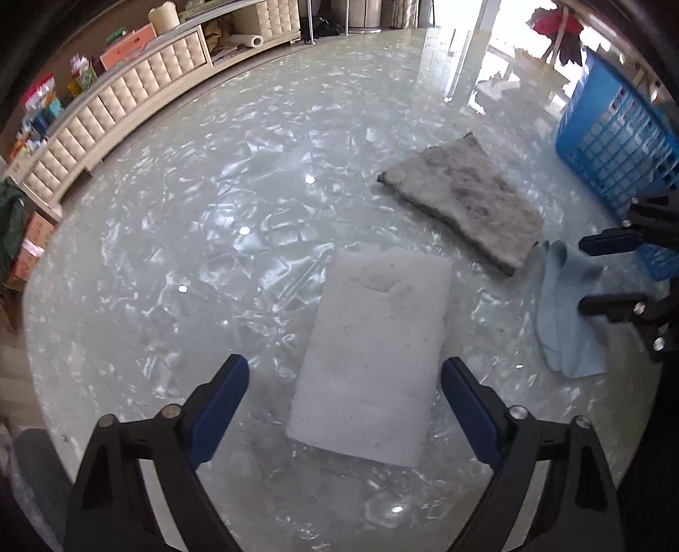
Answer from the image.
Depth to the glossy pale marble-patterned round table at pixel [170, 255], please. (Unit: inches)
approx. 4.9 inches
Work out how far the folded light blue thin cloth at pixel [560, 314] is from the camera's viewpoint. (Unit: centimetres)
approx. 11.5 centimetres
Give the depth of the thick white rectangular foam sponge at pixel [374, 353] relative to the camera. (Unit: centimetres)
approx. 9.8 centimetres
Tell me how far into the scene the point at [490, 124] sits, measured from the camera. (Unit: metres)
approx. 0.169 metres
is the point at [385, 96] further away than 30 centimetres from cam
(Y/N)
N
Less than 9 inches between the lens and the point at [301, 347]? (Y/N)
Y
